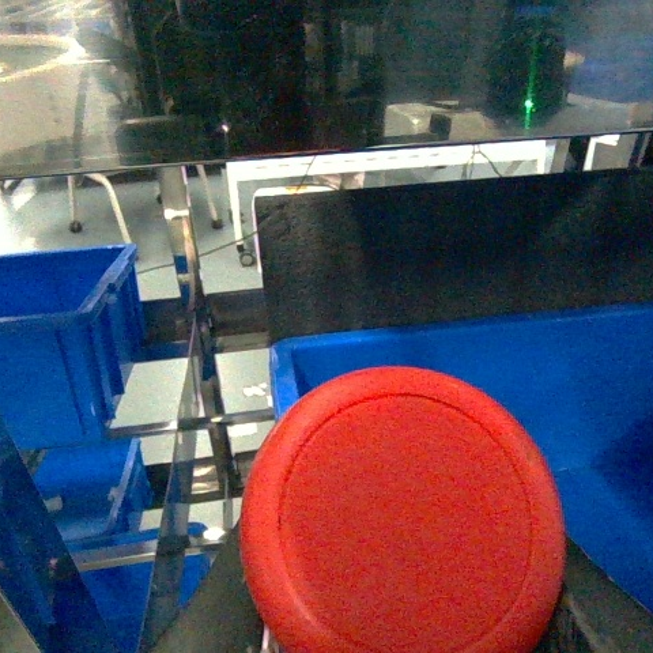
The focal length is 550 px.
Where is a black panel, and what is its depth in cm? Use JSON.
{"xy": [495, 253], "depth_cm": 43.4}
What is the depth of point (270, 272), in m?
0.419
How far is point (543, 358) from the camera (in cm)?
46.2
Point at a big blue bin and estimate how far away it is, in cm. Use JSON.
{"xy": [645, 395], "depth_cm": 49.8}
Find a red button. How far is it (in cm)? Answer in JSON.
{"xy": [403, 514], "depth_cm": 6.5}
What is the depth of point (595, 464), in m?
0.529
